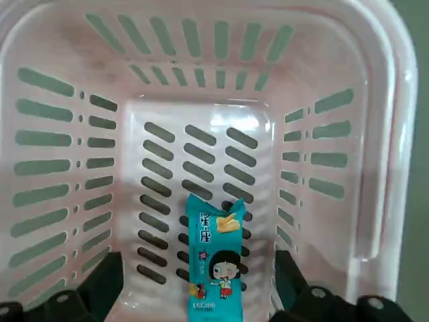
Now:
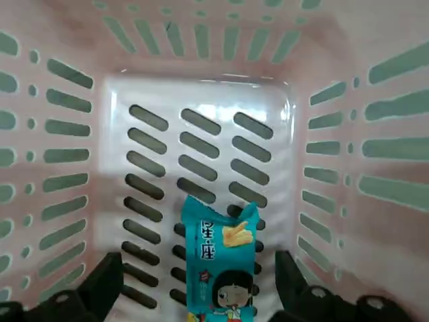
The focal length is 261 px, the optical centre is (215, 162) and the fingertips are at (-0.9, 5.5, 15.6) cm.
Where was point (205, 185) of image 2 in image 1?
[204, 185]
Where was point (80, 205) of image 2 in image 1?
[108, 200]
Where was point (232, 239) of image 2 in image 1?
[224, 226]
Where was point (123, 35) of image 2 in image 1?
[141, 74]
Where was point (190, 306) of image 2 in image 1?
[192, 279]
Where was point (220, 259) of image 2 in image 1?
[215, 242]
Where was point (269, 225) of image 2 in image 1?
[254, 217]
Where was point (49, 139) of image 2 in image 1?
[89, 151]
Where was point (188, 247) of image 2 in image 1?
[190, 234]
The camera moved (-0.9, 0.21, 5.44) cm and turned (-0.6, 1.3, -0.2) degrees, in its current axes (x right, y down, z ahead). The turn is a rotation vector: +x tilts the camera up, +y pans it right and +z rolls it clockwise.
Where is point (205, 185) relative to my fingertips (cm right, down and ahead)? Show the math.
Match in image 1: (204, 185)
Lens distortion: small
Corrected for the turn = (204, 185) rotated by (0.6, -1.3, 0.2) degrees = (198, 182)
Disparity in x = 198 − 205 = -7 px, too small to triangulate
Depth ≈ 20.7 cm
Right of the camera = (x − centre x) × depth / focal length = (205 − 215) × 20.7 / 261 = -0.8 cm
Down from the camera = (y − centre y) × depth / focal length = (185 − 162) × 20.7 / 261 = 1.8 cm
Offset = (right, down, depth) − fingertips = (-0.8, 1.8, 20.7) − (-0.9, 5.5, 15.6) = (0.1, -3.7, 5.1) cm
Would closing now pinch that exact spot? no
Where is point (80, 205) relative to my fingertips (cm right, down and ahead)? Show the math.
Match in image 1: (108, 200)
Lens distortion: small, but the parallax is too slight for a reliable depth
Depth ≈ 18.1 cm
Right of the camera = (x − centre x) × depth / focal length = (80 − 215) × 18.1 / 261 = -9.4 cm
Down from the camera = (y − centre y) × depth / focal length = (205 − 162) × 18.1 / 261 = 3.0 cm
Offset = (right, down, depth) − fingertips = (-9.4, 3.0, 18.1) − (-0.9, 5.5, 15.6) = (-8.5, -2.5, 2.5) cm
Would closing now pinch that exact spot? no
